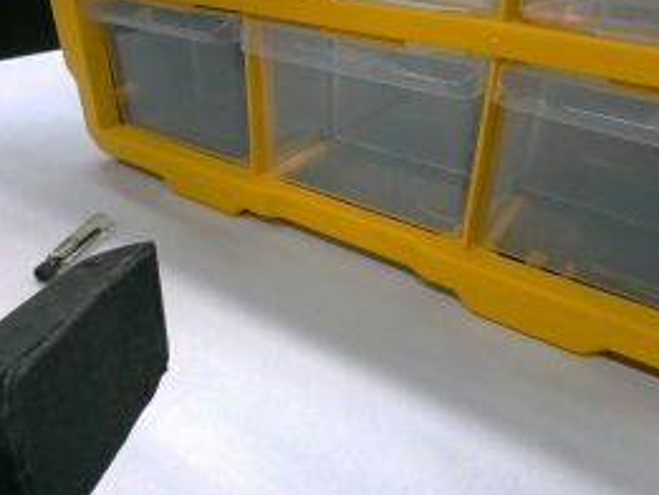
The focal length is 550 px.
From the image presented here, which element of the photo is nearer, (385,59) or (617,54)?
(617,54)

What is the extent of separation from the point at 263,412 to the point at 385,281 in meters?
0.089

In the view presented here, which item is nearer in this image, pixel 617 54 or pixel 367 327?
pixel 617 54

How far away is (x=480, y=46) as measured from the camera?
191 mm

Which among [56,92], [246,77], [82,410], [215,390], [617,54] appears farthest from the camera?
[56,92]

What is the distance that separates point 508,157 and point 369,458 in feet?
0.404

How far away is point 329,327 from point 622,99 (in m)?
0.138

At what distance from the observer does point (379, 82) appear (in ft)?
0.699

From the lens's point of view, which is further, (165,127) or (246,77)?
(165,127)

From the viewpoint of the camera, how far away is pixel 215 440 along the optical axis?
18.5 cm

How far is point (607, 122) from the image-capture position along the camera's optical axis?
171 mm

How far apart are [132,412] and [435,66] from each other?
164 millimetres

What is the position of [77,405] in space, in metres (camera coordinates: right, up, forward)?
(-0.032, -0.020, 0.072)

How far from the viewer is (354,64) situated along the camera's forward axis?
0.218m

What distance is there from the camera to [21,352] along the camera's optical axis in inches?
2.57

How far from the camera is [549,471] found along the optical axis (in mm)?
172

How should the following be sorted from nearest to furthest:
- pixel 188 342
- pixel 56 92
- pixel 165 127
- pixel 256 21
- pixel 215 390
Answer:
pixel 215 390 → pixel 188 342 → pixel 256 21 → pixel 165 127 → pixel 56 92

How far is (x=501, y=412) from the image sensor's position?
191 millimetres

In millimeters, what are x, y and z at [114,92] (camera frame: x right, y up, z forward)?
(-132, 96, 345)

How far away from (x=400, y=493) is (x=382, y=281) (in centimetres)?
10.7

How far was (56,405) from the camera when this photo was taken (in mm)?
69

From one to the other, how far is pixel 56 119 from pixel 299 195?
0.255 m

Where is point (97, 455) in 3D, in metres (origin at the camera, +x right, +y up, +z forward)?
(-0.031, -0.028, 0.077)
